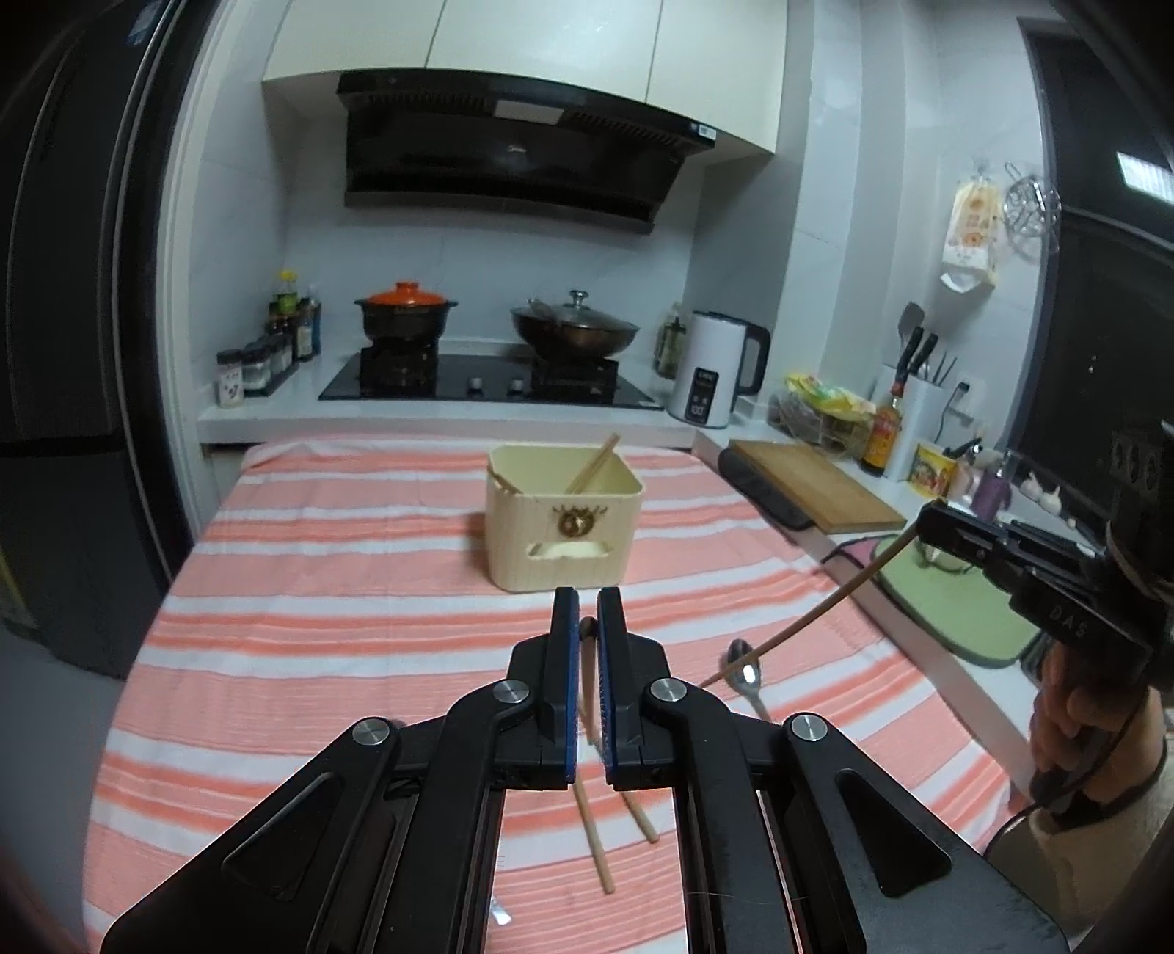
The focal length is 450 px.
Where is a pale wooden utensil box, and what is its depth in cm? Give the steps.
Position in the image: (548, 538)
Endpoints: (486, 518), (637, 518)
Span in pixels = 637 − 486 = 151 px
Physical span ≈ 16.3 cm
Depth = focal length × physical span ÷ span in pixels = 450 × 16.3 ÷ 151 = 48.6 cm
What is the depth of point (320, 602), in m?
0.408
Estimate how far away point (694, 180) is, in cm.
120.8
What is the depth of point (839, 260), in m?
0.935
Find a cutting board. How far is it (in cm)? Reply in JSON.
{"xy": [800, 472], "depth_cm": 75.1}
